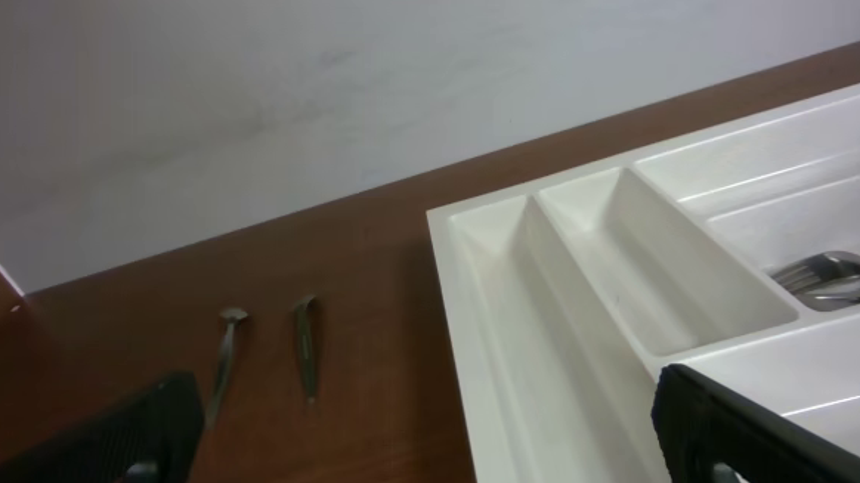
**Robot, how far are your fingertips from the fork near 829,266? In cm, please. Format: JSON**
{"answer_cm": 32.3}

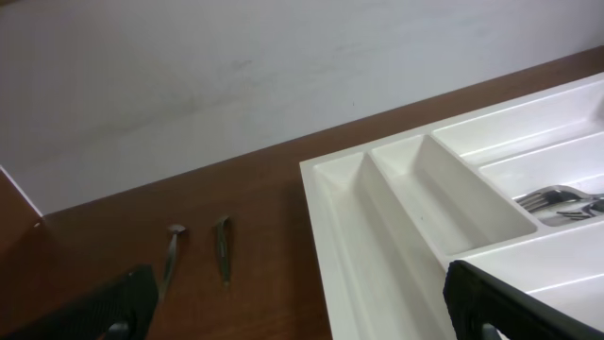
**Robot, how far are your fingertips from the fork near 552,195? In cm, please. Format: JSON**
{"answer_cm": 33.9}

